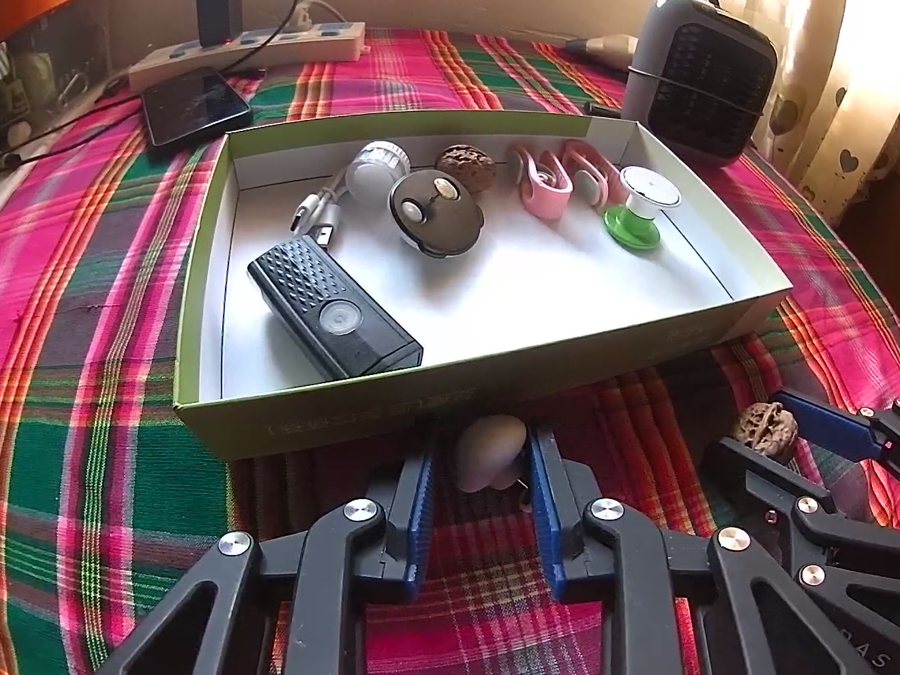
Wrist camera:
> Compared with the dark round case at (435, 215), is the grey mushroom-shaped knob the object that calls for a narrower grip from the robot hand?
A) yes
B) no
A
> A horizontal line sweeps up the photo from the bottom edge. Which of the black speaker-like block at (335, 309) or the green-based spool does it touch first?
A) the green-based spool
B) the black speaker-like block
B
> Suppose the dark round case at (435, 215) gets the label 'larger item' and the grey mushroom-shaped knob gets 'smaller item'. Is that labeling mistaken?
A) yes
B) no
B
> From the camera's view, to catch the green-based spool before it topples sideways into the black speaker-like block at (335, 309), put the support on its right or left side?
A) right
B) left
B
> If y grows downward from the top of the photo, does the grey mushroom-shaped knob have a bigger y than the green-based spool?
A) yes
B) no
A
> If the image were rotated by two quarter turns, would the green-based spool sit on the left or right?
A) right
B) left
B
